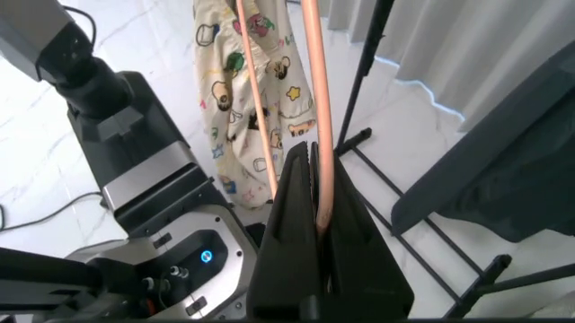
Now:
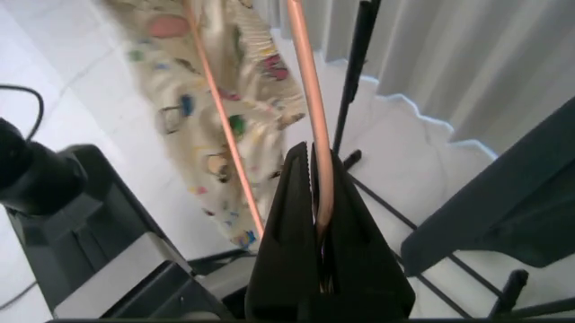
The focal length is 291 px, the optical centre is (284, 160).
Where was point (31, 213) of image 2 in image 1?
[89, 116]
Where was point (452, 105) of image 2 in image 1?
[466, 96]
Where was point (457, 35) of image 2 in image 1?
[480, 26]
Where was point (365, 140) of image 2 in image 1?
[377, 120]
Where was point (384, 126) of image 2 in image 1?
[398, 110]
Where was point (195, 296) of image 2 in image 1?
[211, 195]
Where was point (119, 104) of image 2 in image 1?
[151, 61]
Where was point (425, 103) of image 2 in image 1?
[441, 92]
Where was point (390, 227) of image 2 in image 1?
[386, 199]
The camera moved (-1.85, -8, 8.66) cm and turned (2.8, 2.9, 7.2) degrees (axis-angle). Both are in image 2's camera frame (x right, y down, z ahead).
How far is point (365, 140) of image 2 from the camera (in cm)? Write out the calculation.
Same point in image 1: (377, 120)
Lens distortion: small
Without the rotation = (377, 120) rotated by (-2.8, -2.9, -7.2) degrees = (356, 125)
Parallax in y = 125 - 140 = -15 px
Pixels from centre = 125 - 160 = -35 px
Depth = (focal length * move down - pixels from centre * move ahead) / parallax = (291 * (-8) - (-35) * 8.66) / (-15) = (-2328 - (-303.1)) / (-15) = -2024.9 / (-15) = 135.0 cm
